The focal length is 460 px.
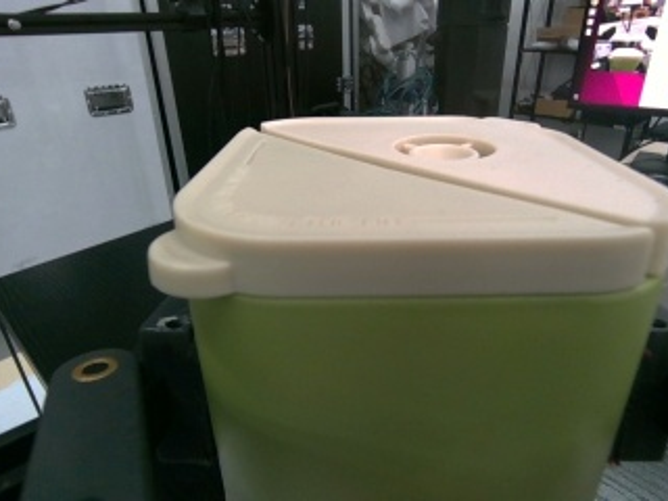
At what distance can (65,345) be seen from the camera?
0.24 meters

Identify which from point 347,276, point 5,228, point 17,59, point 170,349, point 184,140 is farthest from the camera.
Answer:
point 184,140

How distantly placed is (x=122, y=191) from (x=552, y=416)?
1.99 meters

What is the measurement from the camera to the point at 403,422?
0.201 feet

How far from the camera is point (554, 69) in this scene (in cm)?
273.2

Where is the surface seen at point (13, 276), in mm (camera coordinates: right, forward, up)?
(-207, 300, -17)

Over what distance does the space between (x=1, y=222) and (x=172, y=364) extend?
1.91 meters

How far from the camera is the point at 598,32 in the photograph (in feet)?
3.67

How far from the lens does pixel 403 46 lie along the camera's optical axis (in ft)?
7.90

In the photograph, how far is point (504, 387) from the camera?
5.9 cm

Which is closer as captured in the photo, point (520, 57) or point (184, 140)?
point (184, 140)

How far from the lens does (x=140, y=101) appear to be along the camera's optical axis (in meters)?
1.77

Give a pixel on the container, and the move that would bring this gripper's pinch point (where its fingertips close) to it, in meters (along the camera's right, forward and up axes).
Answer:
(424, 385), offset (-0.001, -0.053, -0.011)

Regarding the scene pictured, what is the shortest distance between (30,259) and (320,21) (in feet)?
5.28

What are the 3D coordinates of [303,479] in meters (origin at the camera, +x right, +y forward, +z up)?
(-0.004, 0.067, -0.034)

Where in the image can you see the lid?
[420, 213]

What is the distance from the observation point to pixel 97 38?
1625mm

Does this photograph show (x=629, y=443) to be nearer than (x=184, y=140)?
Yes

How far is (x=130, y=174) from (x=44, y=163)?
0.29 metres
